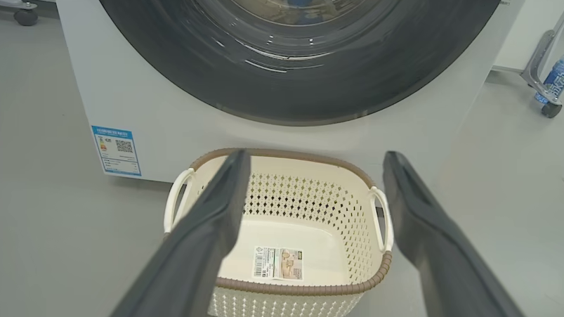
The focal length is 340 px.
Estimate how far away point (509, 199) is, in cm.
76.4
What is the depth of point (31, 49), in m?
0.967
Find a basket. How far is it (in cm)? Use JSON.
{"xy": [311, 216], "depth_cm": 61.2}
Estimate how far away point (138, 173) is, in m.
0.605
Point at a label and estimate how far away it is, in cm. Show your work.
Position in the image: (277, 261)
Edge pixels: (254, 263), (302, 263)
Span in pixels = 302 - 254 = 48 px
True span ~ 7.7 cm
Distance = focal length * true span / span in pixels = 340 * 7.7 / 48 = 54.5 cm
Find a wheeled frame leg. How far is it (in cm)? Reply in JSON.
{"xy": [551, 107], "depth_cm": 110.9}
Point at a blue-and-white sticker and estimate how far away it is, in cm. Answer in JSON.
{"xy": [114, 139], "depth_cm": 56.0}
